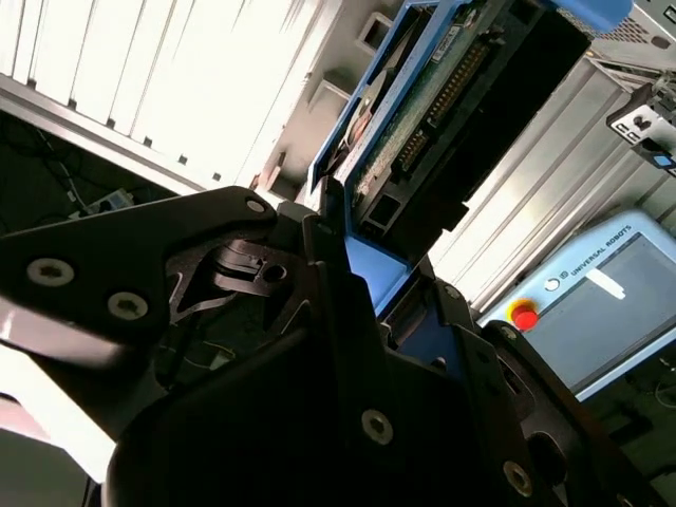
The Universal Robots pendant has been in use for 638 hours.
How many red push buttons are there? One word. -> One
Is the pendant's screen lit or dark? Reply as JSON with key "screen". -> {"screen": "dark"}
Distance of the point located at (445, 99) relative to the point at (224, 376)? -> 9.5 cm
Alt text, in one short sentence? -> A black robot gripper reaches toward a blue-framed electronic device, with a touchscreen control panel lying nearby.
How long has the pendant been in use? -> The pendant has been in use for 638 hours.
